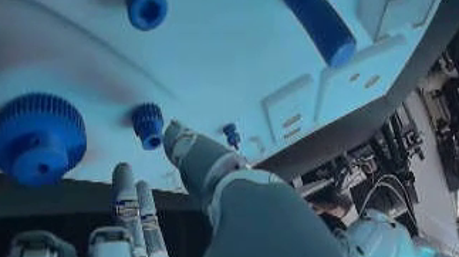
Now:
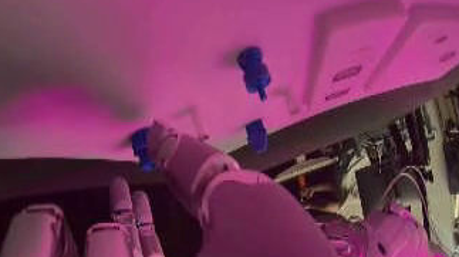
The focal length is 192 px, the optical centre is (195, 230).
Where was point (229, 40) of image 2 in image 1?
[217, 123]
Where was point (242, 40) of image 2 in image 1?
[224, 121]
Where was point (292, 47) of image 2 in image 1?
[252, 117]
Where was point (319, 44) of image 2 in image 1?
[266, 112]
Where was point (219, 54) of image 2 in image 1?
[213, 129]
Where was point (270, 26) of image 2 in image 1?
[237, 113]
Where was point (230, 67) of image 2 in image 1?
[220, 133]
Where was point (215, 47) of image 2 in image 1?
[211, 127]
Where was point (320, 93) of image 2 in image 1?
[279, 135]
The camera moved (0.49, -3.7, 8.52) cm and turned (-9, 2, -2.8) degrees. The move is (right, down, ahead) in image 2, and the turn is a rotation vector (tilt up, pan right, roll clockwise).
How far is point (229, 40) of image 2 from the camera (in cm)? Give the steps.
In image 1: (217, 123)
Lens distortion: too large to triangulate
Depth ≈ 6.8 cm
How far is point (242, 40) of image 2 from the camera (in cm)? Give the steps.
In image 1: (224, 121)
Lens distortion: too large to triangulate
Depth ≈ 6.9 cm
